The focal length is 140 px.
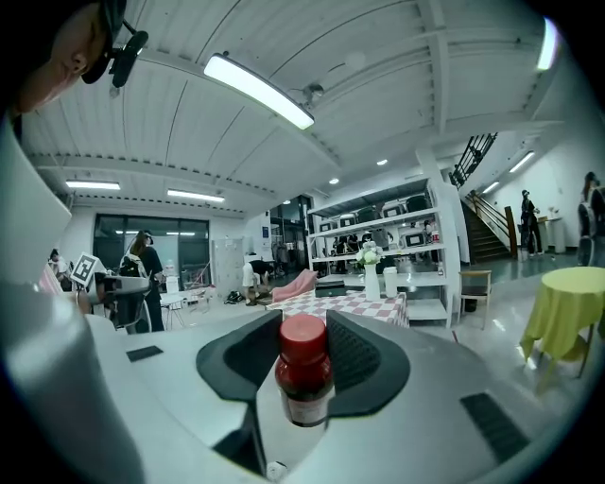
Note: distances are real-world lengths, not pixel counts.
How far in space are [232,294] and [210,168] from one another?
3313 mm

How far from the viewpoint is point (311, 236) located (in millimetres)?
2438

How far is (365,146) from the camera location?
2.234 meters

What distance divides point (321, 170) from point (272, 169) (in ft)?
3.476

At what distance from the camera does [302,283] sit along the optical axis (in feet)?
7.948

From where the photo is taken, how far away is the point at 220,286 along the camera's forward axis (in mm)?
3832

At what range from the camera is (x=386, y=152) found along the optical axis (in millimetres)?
2095

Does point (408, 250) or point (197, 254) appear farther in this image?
point (197, 254)

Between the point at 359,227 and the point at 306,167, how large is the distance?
1.806 meters

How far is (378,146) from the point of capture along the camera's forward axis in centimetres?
214.3

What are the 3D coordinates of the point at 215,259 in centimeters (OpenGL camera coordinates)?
(-268.9, -52.6, -385.3)

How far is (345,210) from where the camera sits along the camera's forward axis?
2600mm

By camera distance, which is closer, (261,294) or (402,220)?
(402,220)

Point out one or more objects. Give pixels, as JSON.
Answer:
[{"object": "bottle", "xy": [305, 373]}]

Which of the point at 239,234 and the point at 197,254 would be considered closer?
the point at 197,254

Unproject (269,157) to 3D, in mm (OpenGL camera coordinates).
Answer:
(-649, 1554, -2373)

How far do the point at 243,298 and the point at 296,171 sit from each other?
3848 millimetres

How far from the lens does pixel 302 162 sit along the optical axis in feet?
8.661
